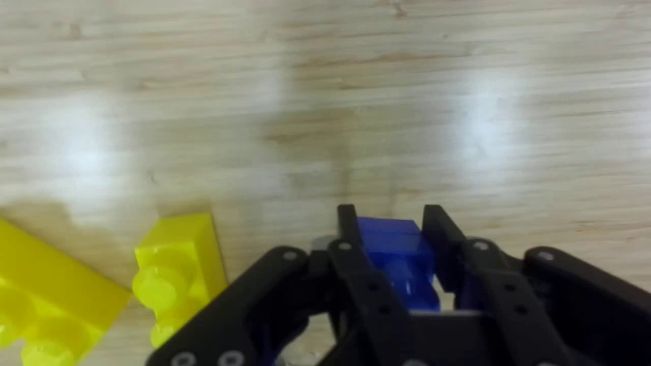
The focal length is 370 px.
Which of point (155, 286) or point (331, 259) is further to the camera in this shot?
point (155, 286)

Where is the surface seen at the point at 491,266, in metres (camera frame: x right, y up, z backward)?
(0.050, -0.025, -0.113)

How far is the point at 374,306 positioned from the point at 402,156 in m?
0.14

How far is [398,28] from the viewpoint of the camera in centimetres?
19.8

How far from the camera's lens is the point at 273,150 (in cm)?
21.8

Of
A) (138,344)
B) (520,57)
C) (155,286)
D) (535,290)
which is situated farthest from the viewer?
(138,344)

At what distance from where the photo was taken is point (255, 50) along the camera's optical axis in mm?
198

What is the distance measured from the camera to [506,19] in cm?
19.7

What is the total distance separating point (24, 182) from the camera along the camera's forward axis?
0.22m

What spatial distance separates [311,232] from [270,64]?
0.337 ft

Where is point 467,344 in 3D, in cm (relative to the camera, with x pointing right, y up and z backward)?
(3.2, -3.7, -8.5)

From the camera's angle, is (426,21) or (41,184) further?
(41,184)

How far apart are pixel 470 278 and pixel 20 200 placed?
0.25m

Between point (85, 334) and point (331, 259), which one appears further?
point (85, 334)

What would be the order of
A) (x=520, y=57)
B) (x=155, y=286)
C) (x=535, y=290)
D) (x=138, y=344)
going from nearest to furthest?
(x=535, y=290)
(x=155, y=286)
(x=520, y=57)
(x=138, y=344)

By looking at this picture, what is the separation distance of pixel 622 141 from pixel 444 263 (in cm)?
16.8

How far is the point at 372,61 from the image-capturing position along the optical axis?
0.670 ft

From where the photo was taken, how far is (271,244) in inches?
9.34

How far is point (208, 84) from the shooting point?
8.00 inches

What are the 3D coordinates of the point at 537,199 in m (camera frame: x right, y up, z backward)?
(0.134, -0.009, -0.236)

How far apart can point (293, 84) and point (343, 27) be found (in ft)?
0.13

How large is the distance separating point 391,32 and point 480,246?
12.7cm

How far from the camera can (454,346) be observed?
85mm
